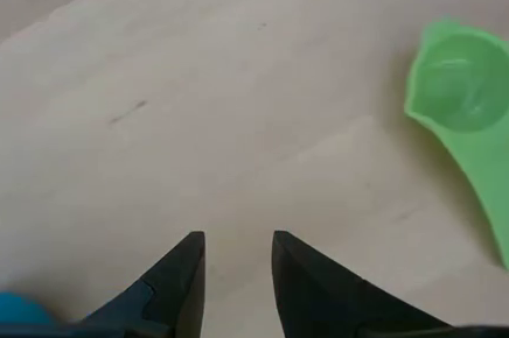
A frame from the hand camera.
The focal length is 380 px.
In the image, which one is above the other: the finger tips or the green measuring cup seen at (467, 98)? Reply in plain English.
The green measuring cup seen at (467, 98) appears above the finger tips in the image.

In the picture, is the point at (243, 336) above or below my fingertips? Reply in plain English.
In the picture, the point at (243, 336) is below the fingertips.

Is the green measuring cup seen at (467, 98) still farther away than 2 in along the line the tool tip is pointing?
yep

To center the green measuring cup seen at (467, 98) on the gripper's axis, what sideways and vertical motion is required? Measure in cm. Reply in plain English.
Aligning the claw with the green measuring cup seen at (467, 98) in the tool frame takes 12.8 cm right and 2.9 cm up.

